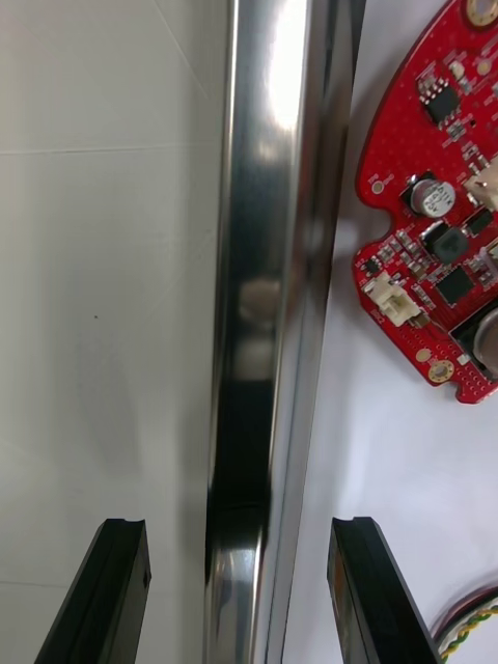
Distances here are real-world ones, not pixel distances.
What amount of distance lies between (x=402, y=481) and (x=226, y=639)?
58 millimetres

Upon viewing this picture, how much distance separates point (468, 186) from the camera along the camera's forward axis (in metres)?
0.075

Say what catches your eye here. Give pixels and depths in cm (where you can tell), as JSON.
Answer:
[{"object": "metal tray", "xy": [259, 259], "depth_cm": 6.3}, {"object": "cable", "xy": [470, 626]}, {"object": "red circuit board", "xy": [435, 228], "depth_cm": 7.9}]

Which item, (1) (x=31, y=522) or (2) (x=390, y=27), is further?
(1) (x=31, y=522)

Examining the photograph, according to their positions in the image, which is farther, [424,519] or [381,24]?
[424,519]

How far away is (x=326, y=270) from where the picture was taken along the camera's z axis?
0.287ft

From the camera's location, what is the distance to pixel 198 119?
83 mm

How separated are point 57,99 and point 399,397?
0.336 feet

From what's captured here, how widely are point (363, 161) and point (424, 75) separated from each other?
1.6 cm

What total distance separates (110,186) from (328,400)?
0.235 ft

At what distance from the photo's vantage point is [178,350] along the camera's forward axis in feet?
0.328

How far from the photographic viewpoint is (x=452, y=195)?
2.78 inches

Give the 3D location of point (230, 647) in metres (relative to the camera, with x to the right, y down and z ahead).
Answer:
(-0.002, 0.070, 0.090)

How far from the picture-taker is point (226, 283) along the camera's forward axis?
65 millimetres

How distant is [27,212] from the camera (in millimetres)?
90

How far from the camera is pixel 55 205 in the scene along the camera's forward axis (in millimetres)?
90

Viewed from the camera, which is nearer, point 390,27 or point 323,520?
point 390,27

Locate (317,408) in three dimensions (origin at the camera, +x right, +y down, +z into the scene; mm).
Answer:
(20, 19, 104)
